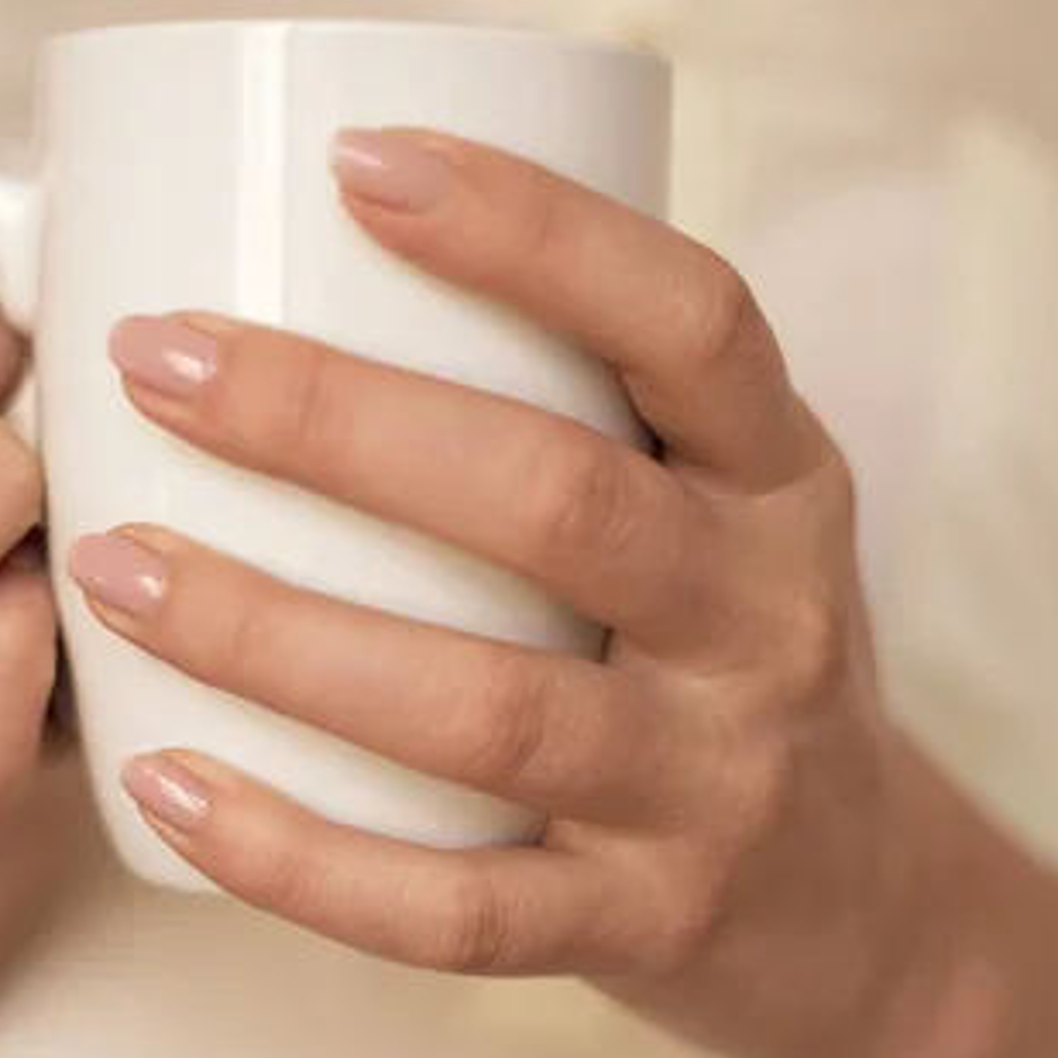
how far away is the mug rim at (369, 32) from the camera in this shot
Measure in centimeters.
42.0 cm
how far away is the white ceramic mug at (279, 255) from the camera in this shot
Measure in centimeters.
42.7 cm
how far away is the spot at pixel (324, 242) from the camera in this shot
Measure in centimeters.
42.6 cm
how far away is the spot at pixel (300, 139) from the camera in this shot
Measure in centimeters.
42.3 cm
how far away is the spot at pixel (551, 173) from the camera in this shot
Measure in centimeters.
42.7 cm
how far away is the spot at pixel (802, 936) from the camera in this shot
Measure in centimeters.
50.9 cm
